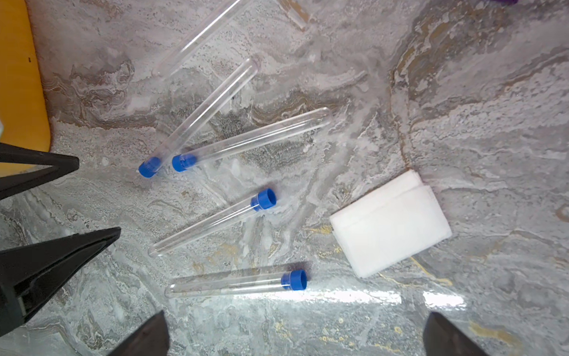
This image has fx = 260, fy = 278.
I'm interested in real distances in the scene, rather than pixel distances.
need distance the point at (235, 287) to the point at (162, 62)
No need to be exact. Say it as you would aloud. twenty-two centimetres
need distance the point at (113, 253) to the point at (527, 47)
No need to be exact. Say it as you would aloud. forty-three centimetres
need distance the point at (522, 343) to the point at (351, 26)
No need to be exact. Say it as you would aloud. twenty-five centimetres
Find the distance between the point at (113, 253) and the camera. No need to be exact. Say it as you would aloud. thirty-two centimetres
